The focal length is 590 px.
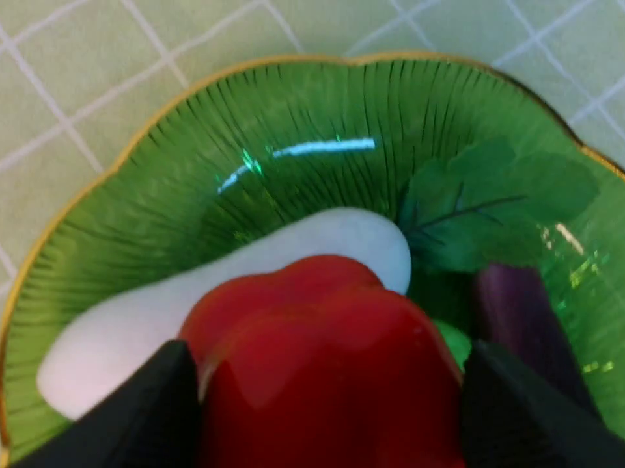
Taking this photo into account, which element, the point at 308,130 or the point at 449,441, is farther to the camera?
the point at 308,130

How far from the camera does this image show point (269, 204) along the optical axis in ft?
0.80

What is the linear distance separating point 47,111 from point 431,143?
161mm

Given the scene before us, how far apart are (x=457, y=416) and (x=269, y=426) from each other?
0.04 m

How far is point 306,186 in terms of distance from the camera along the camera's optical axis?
9.57 inches

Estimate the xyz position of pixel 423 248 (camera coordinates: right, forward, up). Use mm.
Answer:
(45, 239, -6)

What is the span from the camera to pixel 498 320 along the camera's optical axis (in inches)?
8.58

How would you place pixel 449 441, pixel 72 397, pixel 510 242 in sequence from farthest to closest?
1. pixel 510 242
2. pixel 72 397
3. pixel 449 441

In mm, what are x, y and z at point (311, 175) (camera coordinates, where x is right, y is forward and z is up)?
(0, 242, 24)

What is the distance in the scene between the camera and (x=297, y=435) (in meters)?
0.10

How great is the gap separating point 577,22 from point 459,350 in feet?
0.69

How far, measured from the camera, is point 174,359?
0.346 feet

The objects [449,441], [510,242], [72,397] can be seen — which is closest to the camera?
[449,441]

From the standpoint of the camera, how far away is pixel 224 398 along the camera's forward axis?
0.10 m

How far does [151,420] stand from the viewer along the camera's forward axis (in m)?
0.09

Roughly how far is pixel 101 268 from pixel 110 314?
33 millimetres

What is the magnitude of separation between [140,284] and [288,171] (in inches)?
2.88

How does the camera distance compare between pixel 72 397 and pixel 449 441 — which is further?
pixel 72 397

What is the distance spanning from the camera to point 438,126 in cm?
23.8

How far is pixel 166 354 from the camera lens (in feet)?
0.36

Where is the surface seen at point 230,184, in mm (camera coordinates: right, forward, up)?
(-33, 236, 20)

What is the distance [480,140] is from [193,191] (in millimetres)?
116
